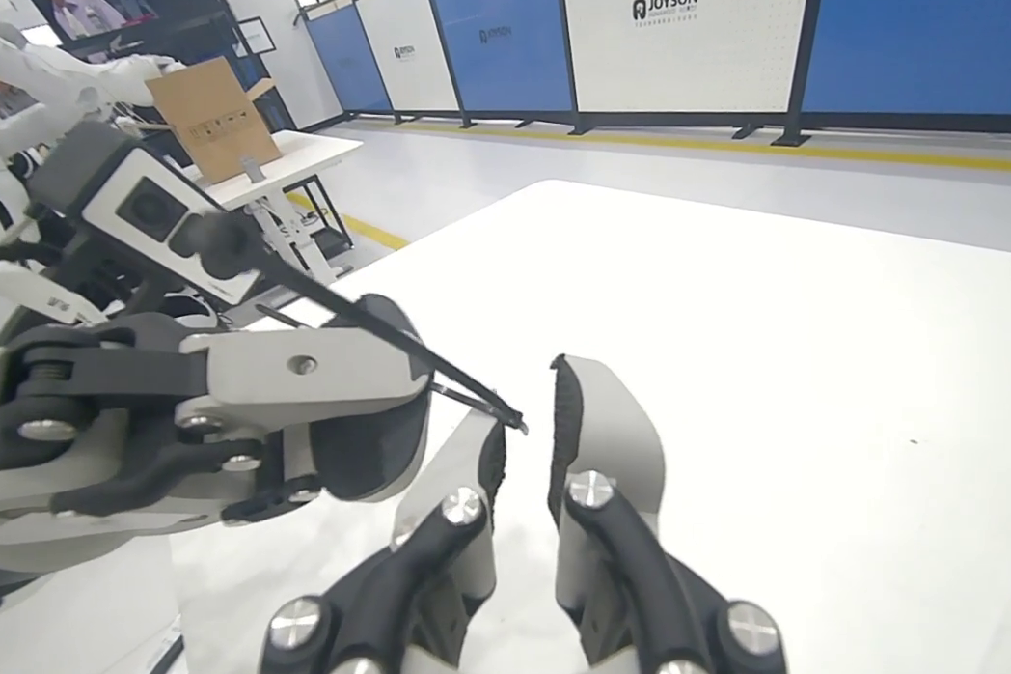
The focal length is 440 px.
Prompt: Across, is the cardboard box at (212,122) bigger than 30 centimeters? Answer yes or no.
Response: no

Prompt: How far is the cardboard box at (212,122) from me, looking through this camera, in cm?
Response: about 123 centimeters

